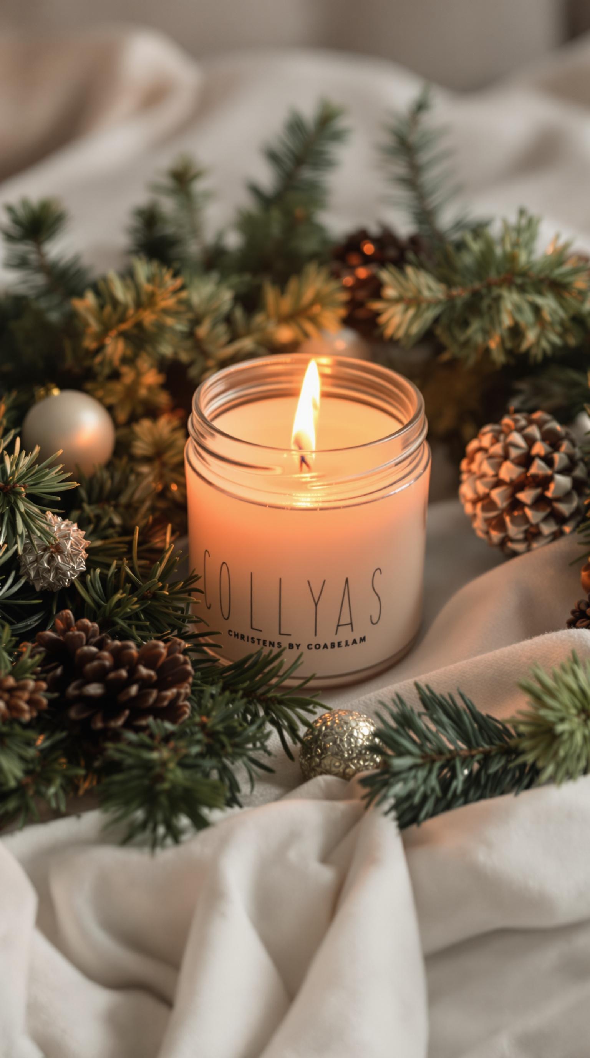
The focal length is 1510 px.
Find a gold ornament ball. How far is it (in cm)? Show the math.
Position in the image: (70, 430)
Endpoints: (25, 415), (113, 444)
Size in pixels = √((113 - 25)² + (444 - 415)²) = 93 px
Actual size ≈ 3.2 cm
Distance = focal length × actual size / size in pixels = 1510 × 3.2 / 93 = 52.0 cm
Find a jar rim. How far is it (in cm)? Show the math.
Position in the image: (301, 363)
Endpoints: (194, 395), (422, 401)
Size in pixels = √((422 - 194)² + (401 - 395)²) = 228 px
Actual size ≈ 7.9 cm
Distance = focal length × actual size / size in pixels = 1510 × 7.9 / 228 = 52.3 cm
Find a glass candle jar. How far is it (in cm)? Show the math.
Position in the image: (309, 515)
Endpoints: (293, 356), (328, 684)
Size in pixels = √((328 - 293)² + (684 - 356)²) = 330 px
Actual size ≈ 10.6 cm
Distance = focal length × actual size / size in pixels = 1510 × 10.6 / 330 = 48.5 cm
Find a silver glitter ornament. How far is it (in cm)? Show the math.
Position in the image: (338, 745)
Endpoints: (299, 761), (375, 731)
Size in pixels = √((375 - 299)² + (761 - 731)²) = 82 px
Actual size ≈ 2.4 cm
Distance = focal length × actual size / size in pixels = 1510 × 2.4 / 82 = 44.2 cm
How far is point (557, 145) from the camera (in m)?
0.750
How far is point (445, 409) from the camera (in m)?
0.599
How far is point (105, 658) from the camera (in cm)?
41.8
